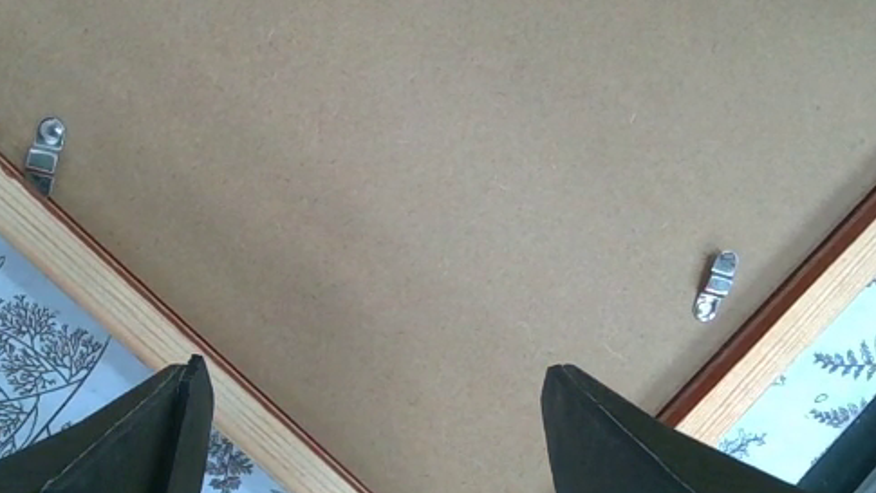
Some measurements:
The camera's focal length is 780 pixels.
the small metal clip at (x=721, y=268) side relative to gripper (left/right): right
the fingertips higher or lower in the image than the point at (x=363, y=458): higher
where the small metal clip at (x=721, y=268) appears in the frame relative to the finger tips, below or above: above
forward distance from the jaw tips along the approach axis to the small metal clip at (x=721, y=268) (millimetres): 78
